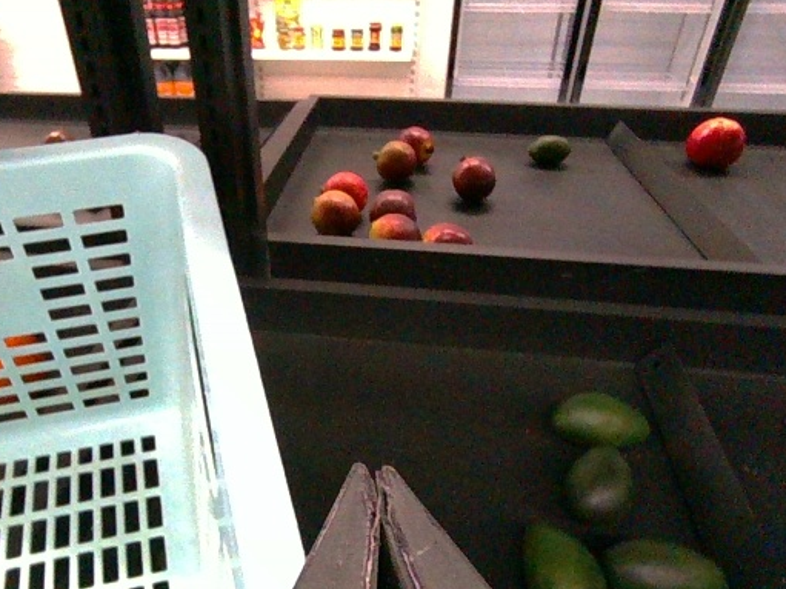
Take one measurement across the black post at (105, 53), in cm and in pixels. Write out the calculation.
Real size ≈ 8.8 cm
Endpoints: (74, 58), (149, 46)
Size in pixels = √((149 − 74)² + (58 − 46)²) = 76 px
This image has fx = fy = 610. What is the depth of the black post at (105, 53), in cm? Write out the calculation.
Depth = focal length × real size ÷ size in pixels = 610 × 8.8 ÷ 76 = 70.6 cm
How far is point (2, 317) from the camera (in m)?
0.348
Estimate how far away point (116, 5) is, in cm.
69.8
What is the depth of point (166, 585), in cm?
34.9
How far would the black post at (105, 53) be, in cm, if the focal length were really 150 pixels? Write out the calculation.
Depth = focal length × real size ÷ size in pixels = 150 × 8.8 ÷ 76 = 17.4 cm
